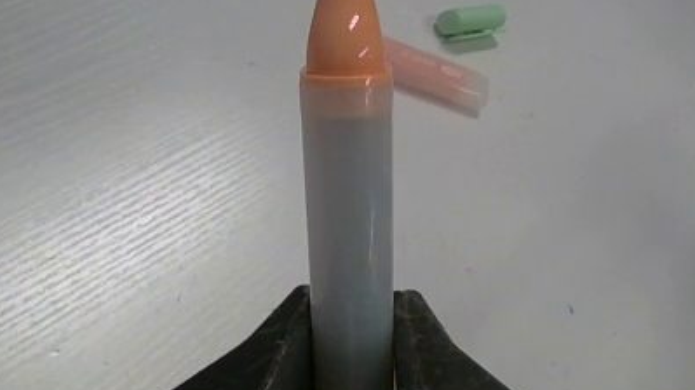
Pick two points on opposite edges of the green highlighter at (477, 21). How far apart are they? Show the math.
Real size ≈ 4.5 cm
Edges: (434, 26), (505, 19)
Size in pixels = √((505 - 434)² + (26 - 19)²) = 71 px
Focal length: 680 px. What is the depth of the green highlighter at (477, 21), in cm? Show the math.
Depth = focal length × real size / size in pixels = 680 × 4.5 / 71 = 43.1 cm
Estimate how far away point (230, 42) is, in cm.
34.4
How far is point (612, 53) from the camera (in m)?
0.48
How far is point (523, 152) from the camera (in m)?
0.41
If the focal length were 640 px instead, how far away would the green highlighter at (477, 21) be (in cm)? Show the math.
Depth = focal length × real size / size in pixels = 640 × 4.5 / 71 = 40.6 cm
